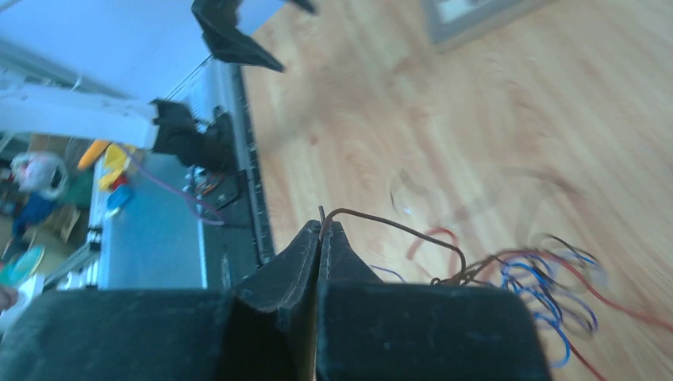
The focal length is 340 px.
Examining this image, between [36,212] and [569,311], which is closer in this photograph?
[569,311]

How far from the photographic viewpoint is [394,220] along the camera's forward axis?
1.368 feet

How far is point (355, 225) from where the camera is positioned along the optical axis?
17.58 inches

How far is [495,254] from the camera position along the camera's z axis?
342 mm

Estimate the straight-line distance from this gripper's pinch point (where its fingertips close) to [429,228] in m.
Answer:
0.267

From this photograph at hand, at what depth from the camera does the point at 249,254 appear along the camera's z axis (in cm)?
54.1

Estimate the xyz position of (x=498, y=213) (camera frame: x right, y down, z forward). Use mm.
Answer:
(171, 25, 352)

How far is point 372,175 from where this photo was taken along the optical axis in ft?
1.486

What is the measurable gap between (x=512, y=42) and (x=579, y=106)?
0.112 meters

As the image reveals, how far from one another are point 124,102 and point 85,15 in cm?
31.2

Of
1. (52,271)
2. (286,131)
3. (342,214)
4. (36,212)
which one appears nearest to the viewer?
(342,214)

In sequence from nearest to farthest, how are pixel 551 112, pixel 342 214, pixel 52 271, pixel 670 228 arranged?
pixel 670 228
pixel 551 112
pixel 342 214
pixel 52 271

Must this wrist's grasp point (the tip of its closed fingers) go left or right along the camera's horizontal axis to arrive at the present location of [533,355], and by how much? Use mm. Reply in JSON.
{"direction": "right", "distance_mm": 24}

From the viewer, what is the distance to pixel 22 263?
213.7 centimetres

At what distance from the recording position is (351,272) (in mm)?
87

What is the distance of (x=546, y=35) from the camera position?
37.3 cm

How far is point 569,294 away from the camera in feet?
0.982

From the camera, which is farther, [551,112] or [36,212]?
[36,212]

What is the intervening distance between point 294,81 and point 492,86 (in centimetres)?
33.6

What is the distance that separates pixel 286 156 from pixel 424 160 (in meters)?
0.238

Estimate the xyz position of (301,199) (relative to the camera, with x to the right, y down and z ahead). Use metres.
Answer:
(-0.047, 0.017, 0.514)

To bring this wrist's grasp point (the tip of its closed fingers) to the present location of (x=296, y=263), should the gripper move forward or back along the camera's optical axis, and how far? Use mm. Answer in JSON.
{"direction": "back", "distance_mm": 56}

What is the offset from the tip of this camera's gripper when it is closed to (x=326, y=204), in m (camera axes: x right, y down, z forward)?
(-0.003, 0.004, 0.335)

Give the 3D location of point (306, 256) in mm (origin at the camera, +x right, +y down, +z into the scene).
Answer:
(-8, 20, 100)

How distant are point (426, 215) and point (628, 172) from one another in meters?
0.187

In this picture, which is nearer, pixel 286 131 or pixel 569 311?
pixel 569 311

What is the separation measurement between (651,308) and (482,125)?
0.221m
